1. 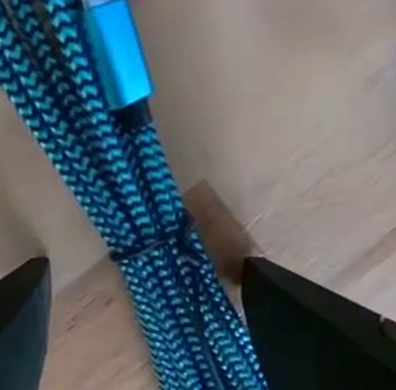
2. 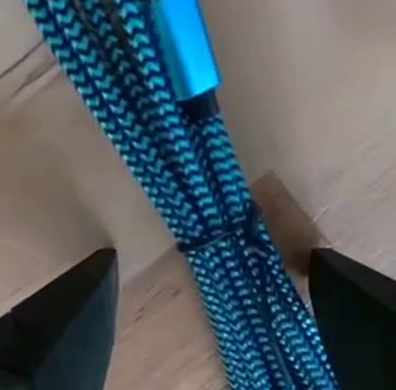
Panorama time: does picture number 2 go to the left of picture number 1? Yes.
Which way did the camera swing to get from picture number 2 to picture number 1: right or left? Right.
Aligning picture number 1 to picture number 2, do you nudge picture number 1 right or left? Right.
